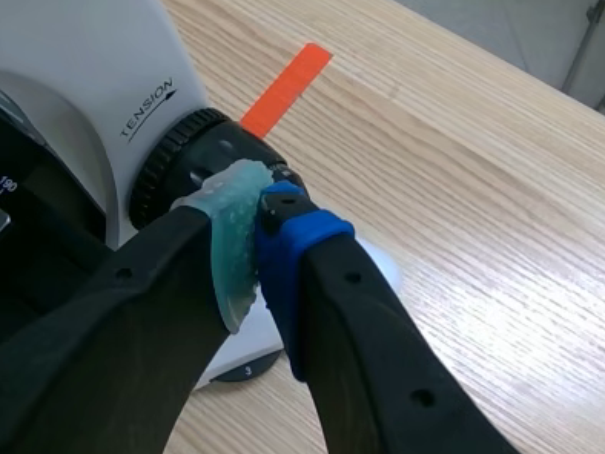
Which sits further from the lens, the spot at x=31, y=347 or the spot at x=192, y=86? spot at x=192, y=86
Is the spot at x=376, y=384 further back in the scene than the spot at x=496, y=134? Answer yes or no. no
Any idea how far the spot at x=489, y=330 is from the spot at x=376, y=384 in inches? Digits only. 11.3
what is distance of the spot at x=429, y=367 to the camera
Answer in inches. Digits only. 2.9
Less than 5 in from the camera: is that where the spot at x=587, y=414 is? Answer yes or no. no
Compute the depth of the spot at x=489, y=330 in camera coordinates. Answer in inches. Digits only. 13.4
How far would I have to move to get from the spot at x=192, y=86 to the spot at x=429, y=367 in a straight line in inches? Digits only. 5.4
